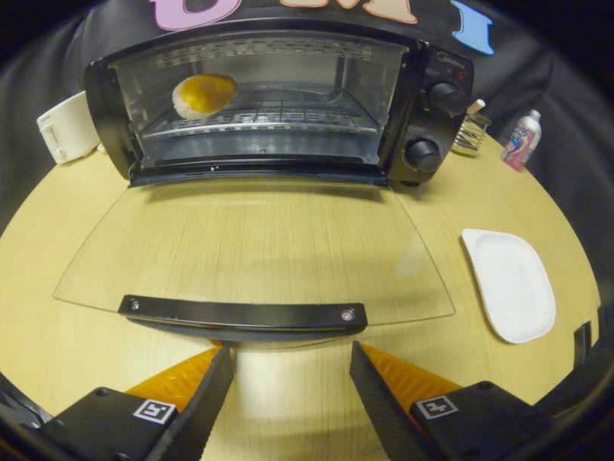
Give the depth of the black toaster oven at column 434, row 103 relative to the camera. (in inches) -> 6.3 inches.
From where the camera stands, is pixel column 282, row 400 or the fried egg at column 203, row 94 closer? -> Pixel column 282, row 400.
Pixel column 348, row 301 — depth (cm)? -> 17.3 centimeters.
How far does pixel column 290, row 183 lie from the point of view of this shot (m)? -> 0.259 meters.
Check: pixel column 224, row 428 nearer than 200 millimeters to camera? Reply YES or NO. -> YES.
